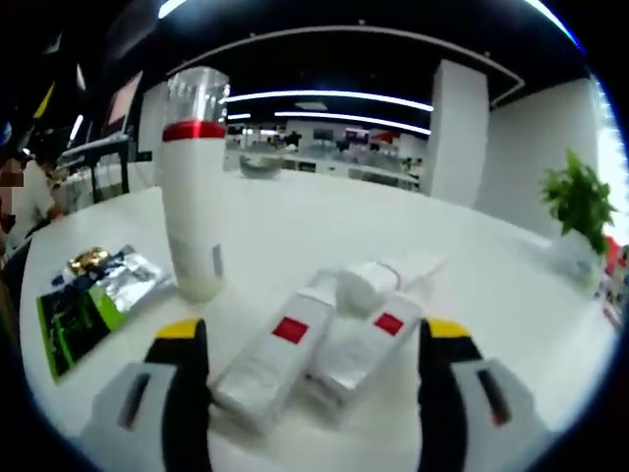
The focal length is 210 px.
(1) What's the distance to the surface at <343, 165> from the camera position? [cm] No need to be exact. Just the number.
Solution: 231
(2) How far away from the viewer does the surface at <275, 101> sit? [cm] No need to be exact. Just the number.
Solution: 454
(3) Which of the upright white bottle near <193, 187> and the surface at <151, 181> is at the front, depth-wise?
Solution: upright white bottle near <193, 187>
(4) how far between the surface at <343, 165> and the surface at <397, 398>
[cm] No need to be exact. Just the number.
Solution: 242
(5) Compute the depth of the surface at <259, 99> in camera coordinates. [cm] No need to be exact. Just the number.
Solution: 453
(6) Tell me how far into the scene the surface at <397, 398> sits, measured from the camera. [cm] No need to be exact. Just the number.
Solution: 8
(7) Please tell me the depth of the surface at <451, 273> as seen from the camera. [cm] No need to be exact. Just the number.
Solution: 23
